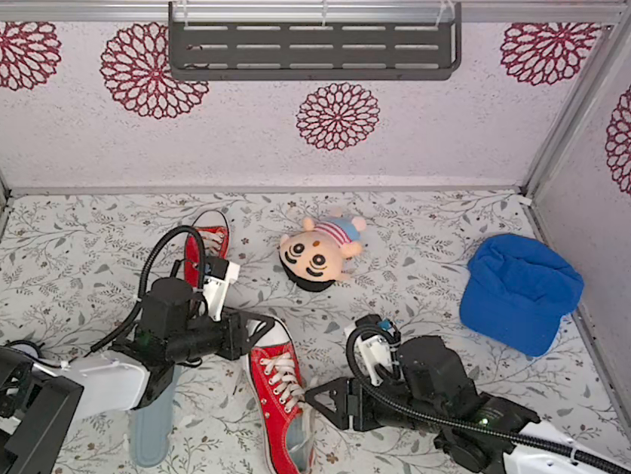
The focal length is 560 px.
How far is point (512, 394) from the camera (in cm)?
94.1
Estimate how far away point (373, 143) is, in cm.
120.7
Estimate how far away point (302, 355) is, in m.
0.99
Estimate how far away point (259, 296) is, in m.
1.07
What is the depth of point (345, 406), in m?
0.71
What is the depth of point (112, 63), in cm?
104.3
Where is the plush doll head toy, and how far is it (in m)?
(313, 258), 1.017 m
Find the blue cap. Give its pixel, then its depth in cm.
(517, 294), 102.3 cm
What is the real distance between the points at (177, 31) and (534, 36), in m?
0.64
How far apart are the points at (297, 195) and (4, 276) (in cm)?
62.7
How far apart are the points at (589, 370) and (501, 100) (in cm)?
53.5
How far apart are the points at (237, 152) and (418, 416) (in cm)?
75.1
